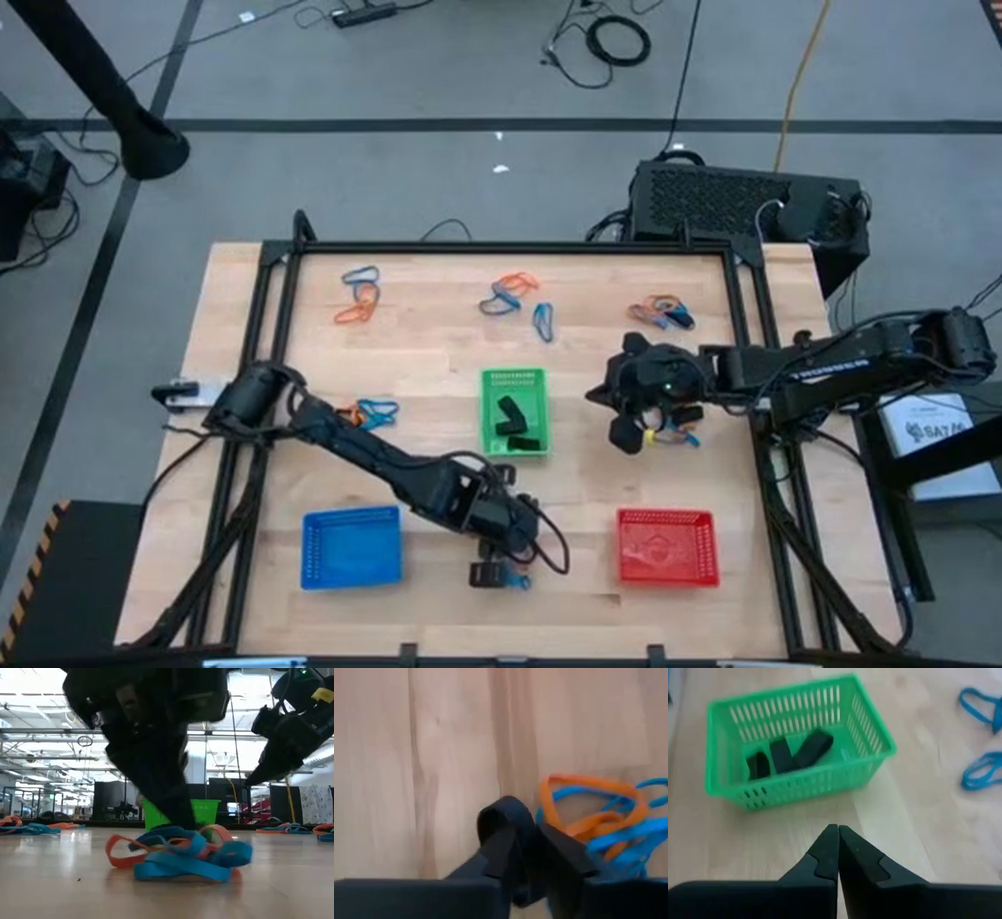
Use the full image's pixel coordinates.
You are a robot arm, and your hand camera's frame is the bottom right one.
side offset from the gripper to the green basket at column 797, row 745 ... Left by 0.036 m.
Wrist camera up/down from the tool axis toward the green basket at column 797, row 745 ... Up.
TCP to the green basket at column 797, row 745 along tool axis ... 0.163 m.
